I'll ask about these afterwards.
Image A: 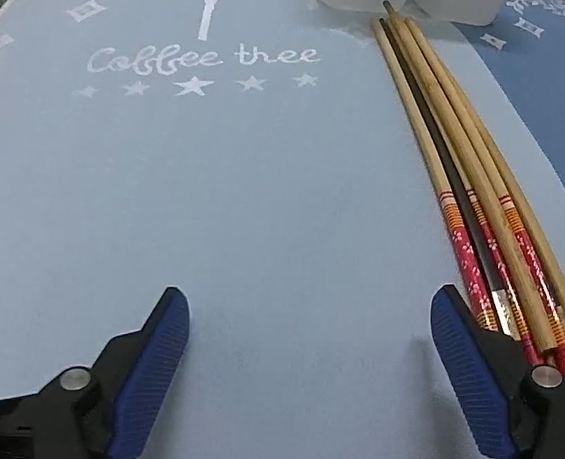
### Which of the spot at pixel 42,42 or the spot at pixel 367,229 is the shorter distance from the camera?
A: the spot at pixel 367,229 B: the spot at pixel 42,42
A

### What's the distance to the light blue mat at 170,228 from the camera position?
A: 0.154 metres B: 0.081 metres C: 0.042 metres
A

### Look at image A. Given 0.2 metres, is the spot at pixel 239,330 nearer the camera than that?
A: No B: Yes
B

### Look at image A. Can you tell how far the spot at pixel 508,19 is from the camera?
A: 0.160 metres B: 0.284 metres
B

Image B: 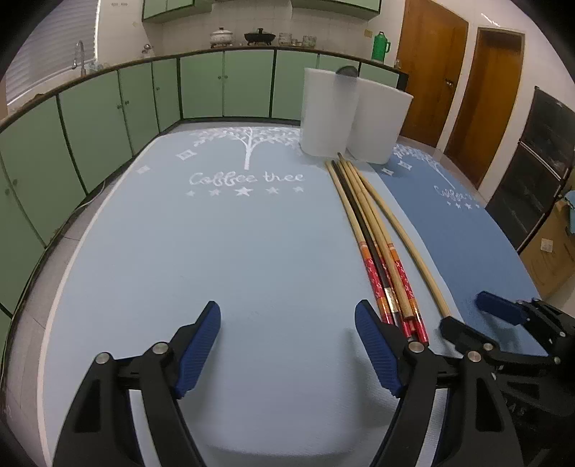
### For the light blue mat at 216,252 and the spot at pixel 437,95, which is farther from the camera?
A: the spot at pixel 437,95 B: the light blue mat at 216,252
A

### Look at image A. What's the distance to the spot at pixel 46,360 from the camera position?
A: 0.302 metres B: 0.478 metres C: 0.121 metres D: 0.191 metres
C

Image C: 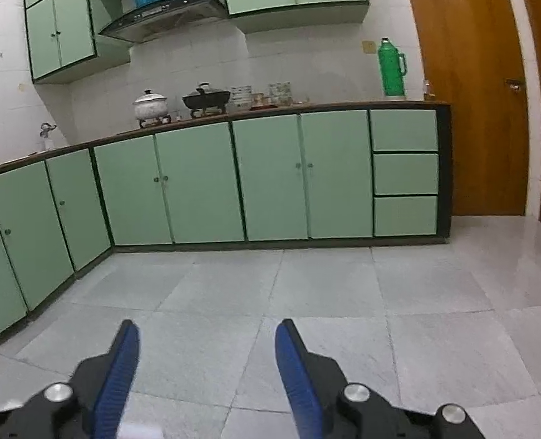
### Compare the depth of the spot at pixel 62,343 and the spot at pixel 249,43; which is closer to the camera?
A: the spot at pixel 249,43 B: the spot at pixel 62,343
B

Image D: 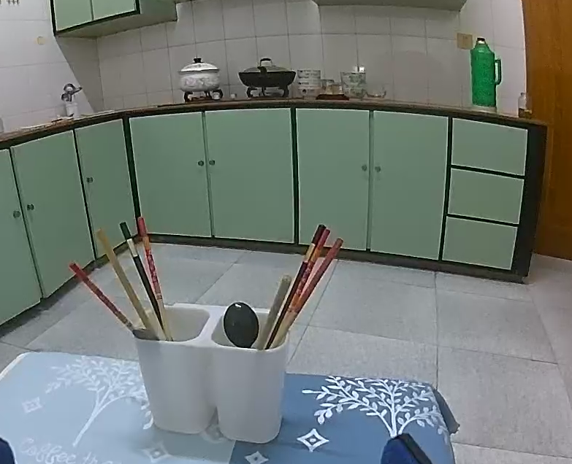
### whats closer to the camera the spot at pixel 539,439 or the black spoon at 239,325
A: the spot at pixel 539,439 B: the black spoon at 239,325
B

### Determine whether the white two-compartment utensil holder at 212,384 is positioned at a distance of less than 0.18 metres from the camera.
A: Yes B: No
B

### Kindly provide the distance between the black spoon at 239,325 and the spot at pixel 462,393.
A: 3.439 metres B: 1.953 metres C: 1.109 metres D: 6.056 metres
C

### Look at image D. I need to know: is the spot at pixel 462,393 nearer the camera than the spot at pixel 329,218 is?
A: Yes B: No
A

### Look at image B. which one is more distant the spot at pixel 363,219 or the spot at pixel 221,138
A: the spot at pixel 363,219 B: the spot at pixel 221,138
B

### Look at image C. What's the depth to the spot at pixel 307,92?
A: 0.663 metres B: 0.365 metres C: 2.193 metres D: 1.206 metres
C

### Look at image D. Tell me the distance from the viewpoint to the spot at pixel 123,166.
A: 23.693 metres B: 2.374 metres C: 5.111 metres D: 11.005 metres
B

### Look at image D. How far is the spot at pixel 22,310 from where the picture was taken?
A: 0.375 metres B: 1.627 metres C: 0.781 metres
B

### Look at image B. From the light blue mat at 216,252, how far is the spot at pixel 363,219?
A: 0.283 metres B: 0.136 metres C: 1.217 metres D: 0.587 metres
B

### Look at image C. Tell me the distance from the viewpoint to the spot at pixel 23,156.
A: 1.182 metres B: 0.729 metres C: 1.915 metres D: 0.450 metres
C

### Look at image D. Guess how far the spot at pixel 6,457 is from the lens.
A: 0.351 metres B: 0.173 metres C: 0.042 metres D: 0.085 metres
D

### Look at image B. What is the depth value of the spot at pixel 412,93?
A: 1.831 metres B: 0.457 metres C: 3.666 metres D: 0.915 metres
A

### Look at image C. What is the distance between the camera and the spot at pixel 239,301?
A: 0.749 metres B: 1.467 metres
B

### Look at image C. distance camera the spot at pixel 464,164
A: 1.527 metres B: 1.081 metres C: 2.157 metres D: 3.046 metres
C

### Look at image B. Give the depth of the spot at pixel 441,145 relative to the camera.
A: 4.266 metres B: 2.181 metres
B

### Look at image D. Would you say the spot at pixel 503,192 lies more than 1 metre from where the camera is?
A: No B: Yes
B

